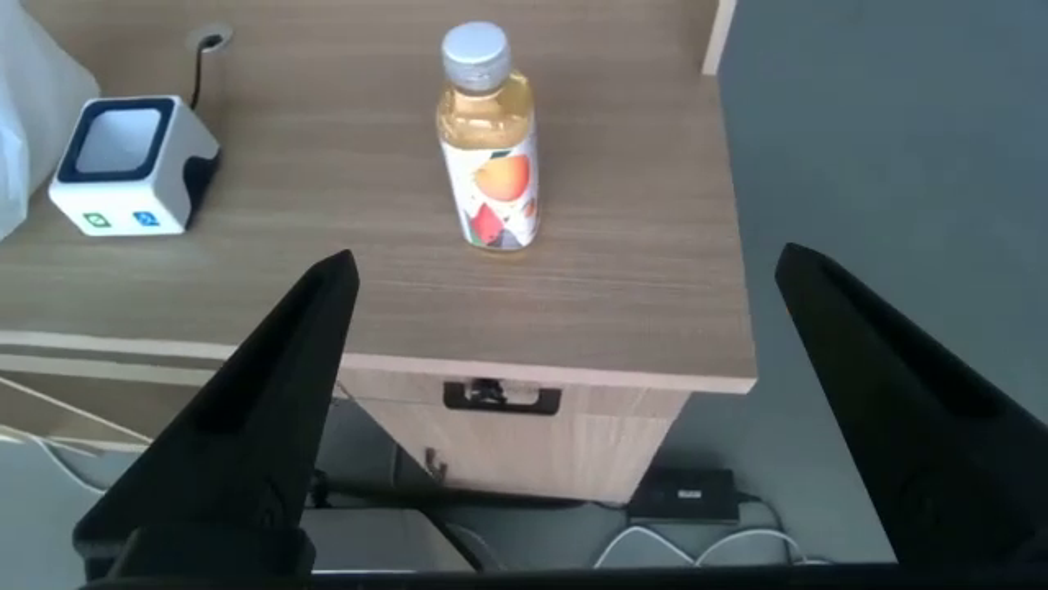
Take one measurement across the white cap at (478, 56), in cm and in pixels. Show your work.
True span ≈ 3.9 cm
Endpoints: (442, 56), (510, 56)
Span in the image = 510 − 442 = 68 px
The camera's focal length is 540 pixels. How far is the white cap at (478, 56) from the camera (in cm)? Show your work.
Distance from the camera = focal length × true span / span in the image = 540 × 3.9 / 68 = 31.0 cm
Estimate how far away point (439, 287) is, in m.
0.45
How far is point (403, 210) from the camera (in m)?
0.49
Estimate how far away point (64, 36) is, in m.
0.67
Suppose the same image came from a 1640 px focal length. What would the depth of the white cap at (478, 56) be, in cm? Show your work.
Distance from the camera = focal length × true span / span in the image = 1640 × 3.9 / 68 = 94.1 cm
